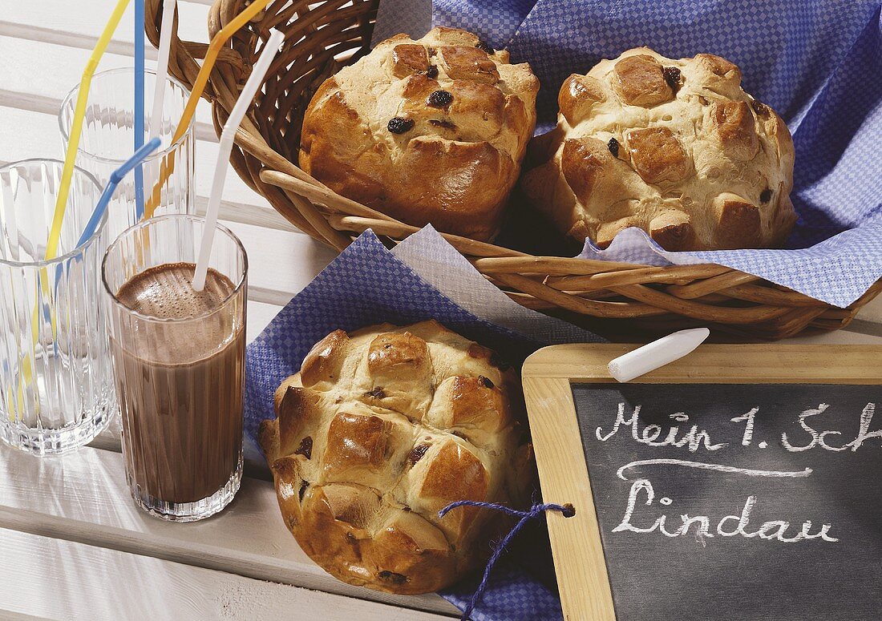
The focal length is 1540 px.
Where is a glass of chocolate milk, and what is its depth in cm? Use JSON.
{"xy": [178, 365], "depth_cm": 68.1}
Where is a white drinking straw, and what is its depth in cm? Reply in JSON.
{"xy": [228, 150], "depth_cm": 64.4}
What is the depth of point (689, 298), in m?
0.75
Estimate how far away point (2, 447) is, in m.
0.77
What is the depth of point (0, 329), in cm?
73.4
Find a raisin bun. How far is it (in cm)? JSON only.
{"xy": [666, 156], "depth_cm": 78.5}
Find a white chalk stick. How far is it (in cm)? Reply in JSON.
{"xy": [656, 353], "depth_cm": 74.3}
